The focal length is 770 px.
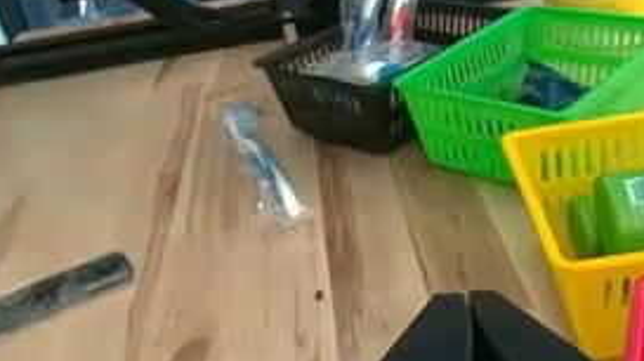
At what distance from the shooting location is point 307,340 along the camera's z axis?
1.152ft

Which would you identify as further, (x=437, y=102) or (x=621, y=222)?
(x=437, y=102)

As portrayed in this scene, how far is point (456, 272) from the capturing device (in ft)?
1.225

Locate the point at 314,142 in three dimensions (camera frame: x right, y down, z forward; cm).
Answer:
(-0.3, -2.6, 52.9)

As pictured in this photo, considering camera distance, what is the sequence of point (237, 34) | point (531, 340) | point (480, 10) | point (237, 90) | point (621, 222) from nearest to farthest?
point (531, 340)
point (621, 222)
point (480, 10)
point (237, 90)
point (237, 34)

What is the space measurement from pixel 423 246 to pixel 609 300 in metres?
0.131

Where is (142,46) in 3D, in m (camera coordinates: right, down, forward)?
(-0.170, -0.130, 0.765)

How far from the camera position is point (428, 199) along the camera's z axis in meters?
0.439

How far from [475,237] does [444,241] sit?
0.054ft

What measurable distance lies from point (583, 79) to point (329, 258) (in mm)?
231

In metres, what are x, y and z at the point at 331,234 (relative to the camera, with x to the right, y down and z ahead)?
(0.007, 0.030, 0.425)

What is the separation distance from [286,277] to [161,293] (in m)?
0.066

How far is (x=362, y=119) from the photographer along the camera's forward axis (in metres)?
0.486

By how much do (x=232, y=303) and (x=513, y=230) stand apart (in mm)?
149

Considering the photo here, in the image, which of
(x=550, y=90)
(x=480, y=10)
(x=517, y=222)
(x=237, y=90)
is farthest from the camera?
(x=237, y=90)

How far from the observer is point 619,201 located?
1.035ft

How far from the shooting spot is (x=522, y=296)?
34.8 centimetres

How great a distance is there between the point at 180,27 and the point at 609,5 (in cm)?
40.6

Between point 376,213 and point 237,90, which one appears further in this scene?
point 237,90

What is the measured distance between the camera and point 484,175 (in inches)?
17.35

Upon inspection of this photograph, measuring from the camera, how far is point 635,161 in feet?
1.190

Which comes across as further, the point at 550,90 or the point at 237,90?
the point at 237,90

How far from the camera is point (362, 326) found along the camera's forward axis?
35.2 cm
